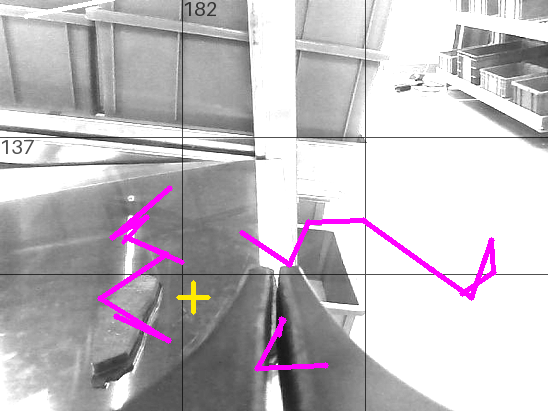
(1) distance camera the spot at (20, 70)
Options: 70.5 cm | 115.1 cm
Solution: 70.5 cm
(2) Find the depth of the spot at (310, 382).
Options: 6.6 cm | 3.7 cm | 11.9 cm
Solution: 6.6 cm
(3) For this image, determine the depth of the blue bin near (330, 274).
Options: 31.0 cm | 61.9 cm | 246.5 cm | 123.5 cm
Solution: 123.5 cm
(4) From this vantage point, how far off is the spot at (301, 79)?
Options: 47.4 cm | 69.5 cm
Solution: 69.5 cm
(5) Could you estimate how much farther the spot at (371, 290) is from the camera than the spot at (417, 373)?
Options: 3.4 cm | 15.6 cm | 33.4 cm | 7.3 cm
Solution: 33.4 cm
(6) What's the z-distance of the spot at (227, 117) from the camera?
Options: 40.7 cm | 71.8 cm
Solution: 71.8 cm
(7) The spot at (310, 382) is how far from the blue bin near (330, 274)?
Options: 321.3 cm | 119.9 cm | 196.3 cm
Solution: 119.9 cm
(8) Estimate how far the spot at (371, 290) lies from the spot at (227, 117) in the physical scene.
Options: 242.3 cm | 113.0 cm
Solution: 113.0 cm
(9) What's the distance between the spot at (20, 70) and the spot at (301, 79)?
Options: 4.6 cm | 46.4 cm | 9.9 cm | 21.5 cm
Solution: 46.4 cm
